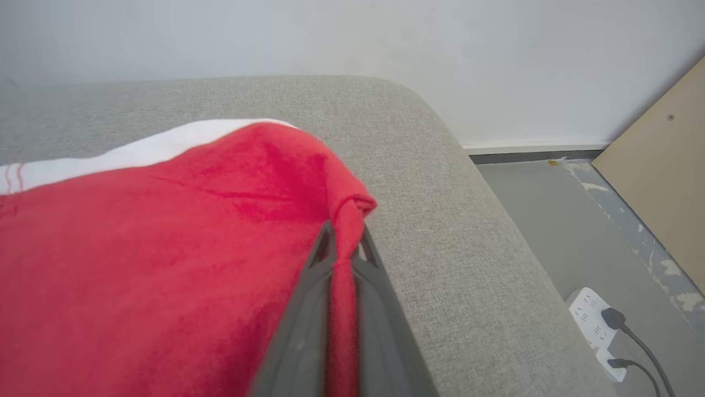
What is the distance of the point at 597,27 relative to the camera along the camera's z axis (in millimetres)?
440

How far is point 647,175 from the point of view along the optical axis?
610 millimetres

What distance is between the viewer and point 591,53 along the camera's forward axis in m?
0.482

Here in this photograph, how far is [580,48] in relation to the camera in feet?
1.548

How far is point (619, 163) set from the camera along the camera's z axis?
0.667 m

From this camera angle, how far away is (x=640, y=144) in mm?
616

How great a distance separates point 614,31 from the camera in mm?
452
